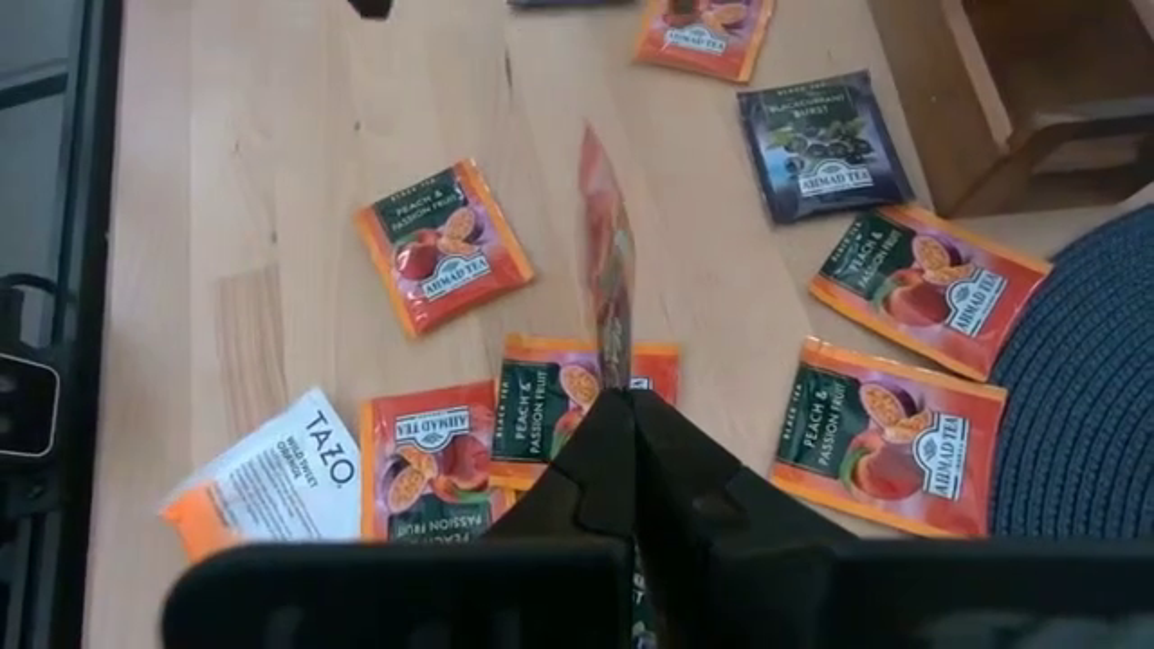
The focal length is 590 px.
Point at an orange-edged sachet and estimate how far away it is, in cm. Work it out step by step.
Position in the image: (891, 424)
Edge pixels: (874, 519), (913, 369)
Size in the image = sqrt((913 - 874)^2 + (519 - 369)^2) = 155 px
Actual size: about 6.3 cm
Depth = focal length * actual size / size in the image = 590 * 6.3 / 155 = 24.0 cm
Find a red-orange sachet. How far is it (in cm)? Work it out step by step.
Position in the image: (446, 253)
Edge pixels: (383, 275), (503, 217)
Size in the image = sqrt((503 - 383)^2 + (275 - 217)^2) = 133 px
Actual size: about 6.3 cm
Depth = focal length * actual size / size in the image = 590 * 6.3 / 133 = 27.9 cm
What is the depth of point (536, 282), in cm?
27.6
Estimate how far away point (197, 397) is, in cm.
27.3
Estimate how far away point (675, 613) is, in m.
0.073
